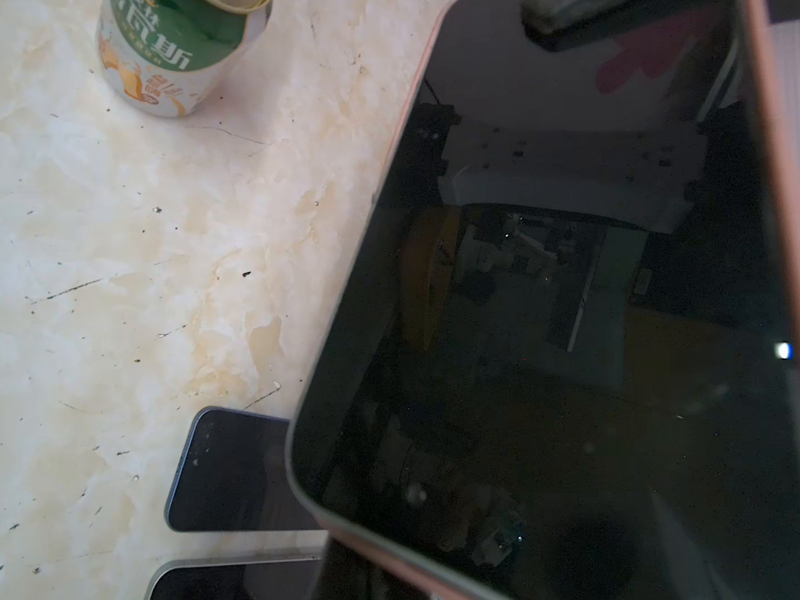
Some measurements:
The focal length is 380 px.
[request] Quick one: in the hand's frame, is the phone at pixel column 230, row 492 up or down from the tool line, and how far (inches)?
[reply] 6.0 in down.
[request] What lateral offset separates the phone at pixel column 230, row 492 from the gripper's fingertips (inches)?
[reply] 3.8 in left.
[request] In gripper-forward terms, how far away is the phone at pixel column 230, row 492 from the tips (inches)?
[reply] About 4.2 in.
